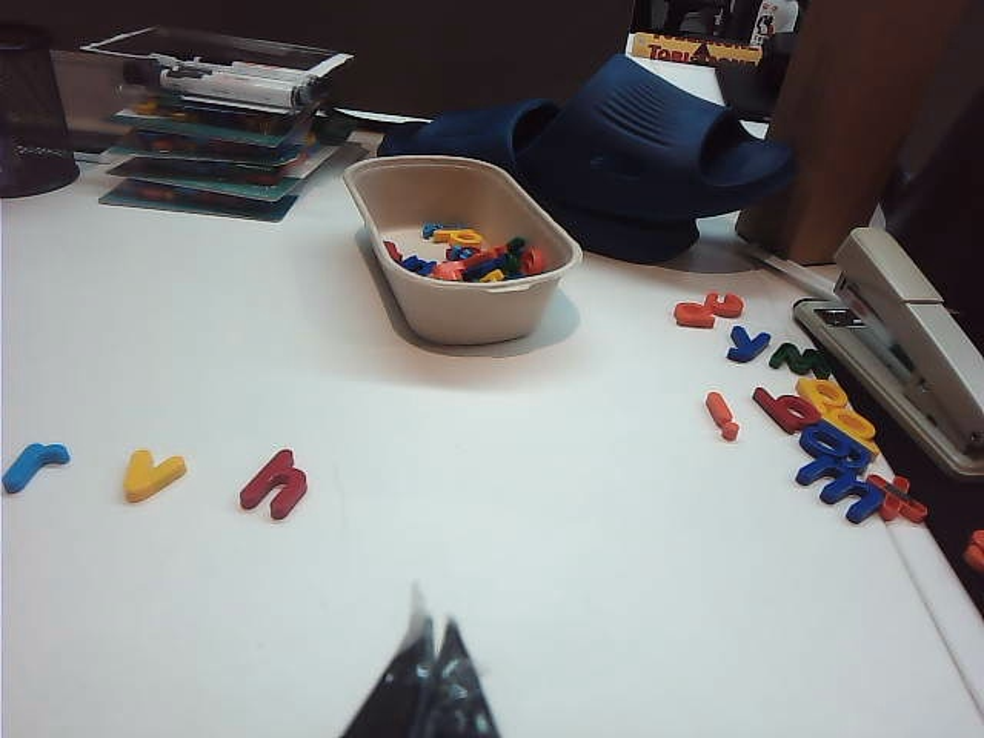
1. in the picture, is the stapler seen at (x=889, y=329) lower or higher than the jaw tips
higher
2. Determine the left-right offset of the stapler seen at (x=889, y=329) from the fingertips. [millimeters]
216 millimeters right
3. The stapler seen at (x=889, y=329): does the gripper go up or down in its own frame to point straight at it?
down
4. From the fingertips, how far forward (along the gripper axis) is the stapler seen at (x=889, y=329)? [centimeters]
~28.2 centimeters
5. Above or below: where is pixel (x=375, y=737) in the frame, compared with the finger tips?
below
